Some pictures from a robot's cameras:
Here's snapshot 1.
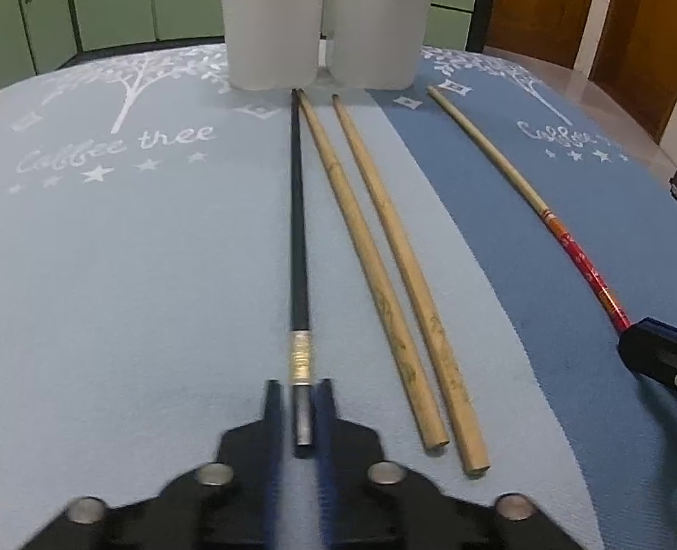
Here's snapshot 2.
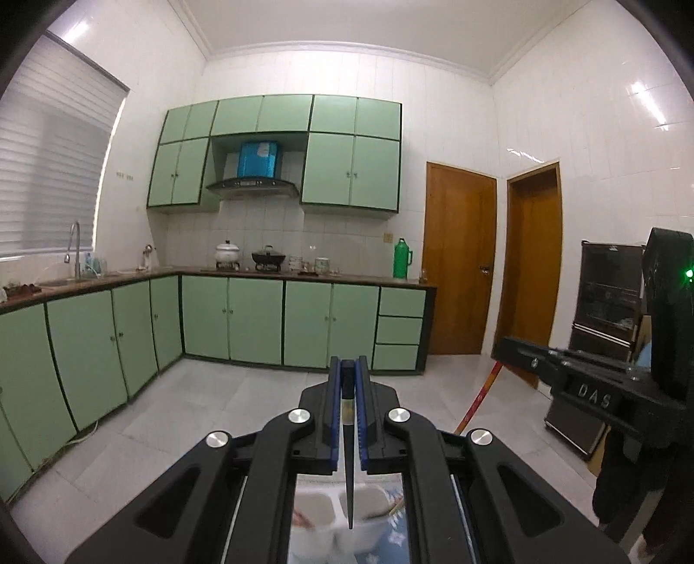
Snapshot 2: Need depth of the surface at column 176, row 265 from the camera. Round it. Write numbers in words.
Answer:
two hundred forty-four centimetres
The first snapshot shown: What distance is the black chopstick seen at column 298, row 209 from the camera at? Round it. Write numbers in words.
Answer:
eighteen centimetres
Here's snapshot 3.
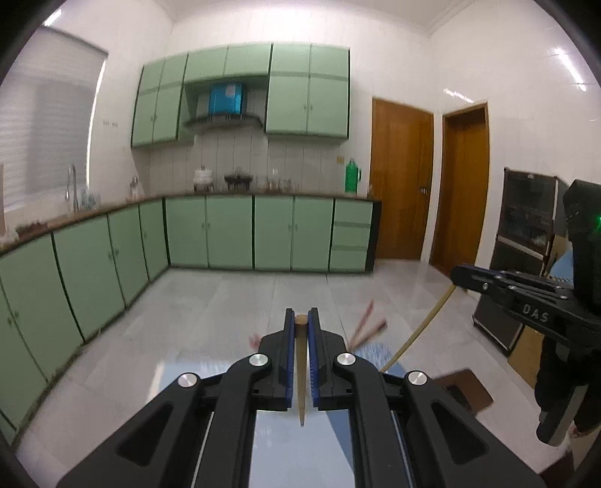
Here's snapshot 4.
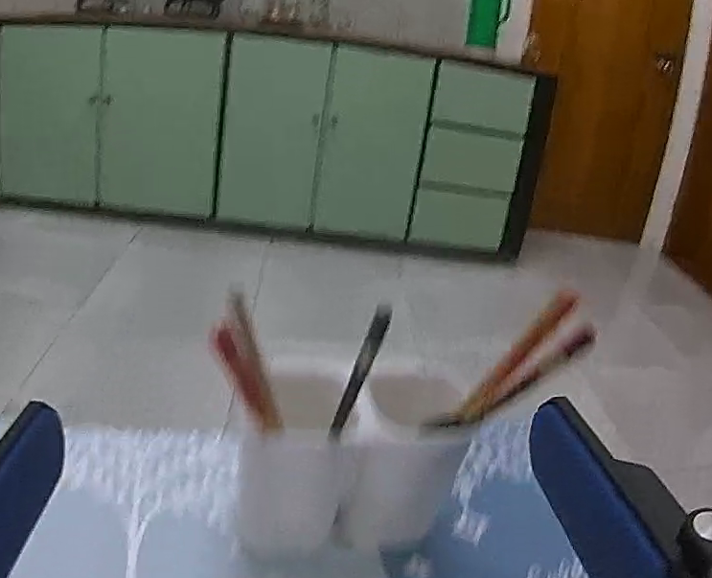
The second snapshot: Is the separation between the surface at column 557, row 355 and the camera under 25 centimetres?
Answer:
yep
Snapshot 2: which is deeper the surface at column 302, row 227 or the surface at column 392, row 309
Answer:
the surface at column 302, row 227
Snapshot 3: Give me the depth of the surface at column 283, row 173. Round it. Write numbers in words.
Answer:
two hundred forty-nine centimetres
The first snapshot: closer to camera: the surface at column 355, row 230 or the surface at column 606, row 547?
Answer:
the surface at column 606, row 547
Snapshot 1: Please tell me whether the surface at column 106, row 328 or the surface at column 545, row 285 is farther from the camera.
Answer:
the surface at column 545, row 285
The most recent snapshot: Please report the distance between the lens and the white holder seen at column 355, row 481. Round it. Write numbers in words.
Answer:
thirty-seven centimetres
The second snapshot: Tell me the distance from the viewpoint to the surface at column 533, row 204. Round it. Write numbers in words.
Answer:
two hundred seventeen centimetres
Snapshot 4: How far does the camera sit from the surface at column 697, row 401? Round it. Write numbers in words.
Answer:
one hundred sixty-one centimetres
